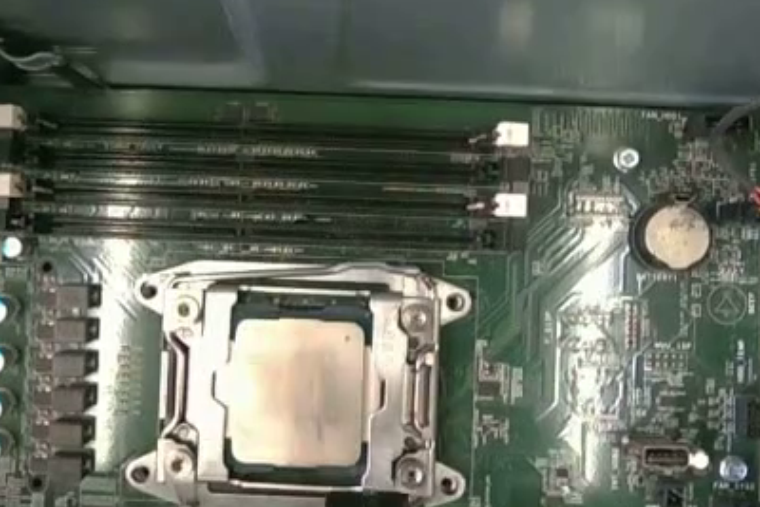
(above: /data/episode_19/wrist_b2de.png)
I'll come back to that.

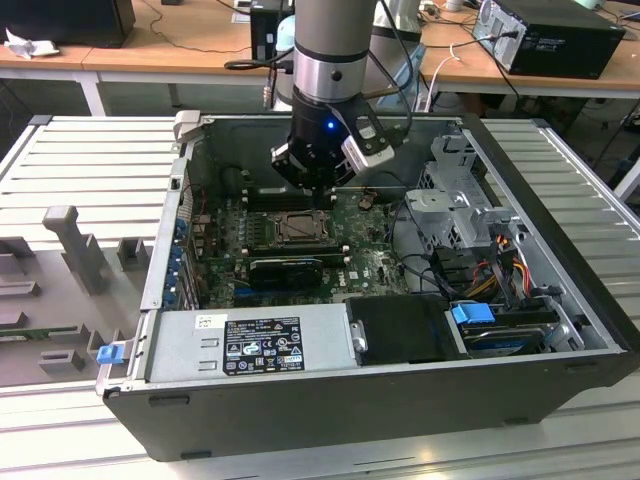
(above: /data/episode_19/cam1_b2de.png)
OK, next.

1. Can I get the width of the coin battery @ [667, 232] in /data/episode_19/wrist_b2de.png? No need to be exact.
2 cm
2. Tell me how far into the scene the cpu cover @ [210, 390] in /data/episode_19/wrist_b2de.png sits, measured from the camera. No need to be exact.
22 cm
